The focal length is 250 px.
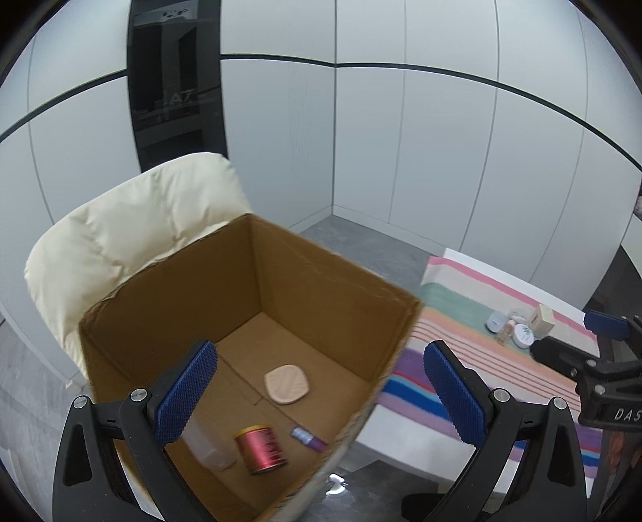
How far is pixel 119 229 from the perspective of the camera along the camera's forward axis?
337mm

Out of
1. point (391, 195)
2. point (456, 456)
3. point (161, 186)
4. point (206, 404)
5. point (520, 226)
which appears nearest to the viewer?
point (456, 456)

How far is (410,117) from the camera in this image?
1005 millimetres

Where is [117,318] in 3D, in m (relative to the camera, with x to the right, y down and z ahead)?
(-0.245, 0.057, 0.221)

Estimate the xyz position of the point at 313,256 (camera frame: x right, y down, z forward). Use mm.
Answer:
(-7, -18, 307)

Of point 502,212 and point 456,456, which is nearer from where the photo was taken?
point 456,456

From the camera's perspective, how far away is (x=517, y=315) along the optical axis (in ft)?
1.31

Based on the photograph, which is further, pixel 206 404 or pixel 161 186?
pixel 161 186

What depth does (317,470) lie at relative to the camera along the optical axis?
118 mm

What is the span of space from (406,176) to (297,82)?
2.489 ft

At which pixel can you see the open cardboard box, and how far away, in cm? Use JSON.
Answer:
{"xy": [333, 281], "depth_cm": 30.8}

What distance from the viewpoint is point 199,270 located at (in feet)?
1.03

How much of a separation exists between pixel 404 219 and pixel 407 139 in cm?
46.9

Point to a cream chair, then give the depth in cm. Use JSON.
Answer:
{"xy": [133, 229], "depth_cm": 35.9}

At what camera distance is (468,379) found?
0.07 m

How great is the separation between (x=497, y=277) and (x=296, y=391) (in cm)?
54.5

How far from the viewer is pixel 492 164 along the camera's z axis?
865mm

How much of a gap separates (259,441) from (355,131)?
57.30 inches

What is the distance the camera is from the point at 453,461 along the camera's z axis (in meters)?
0.22
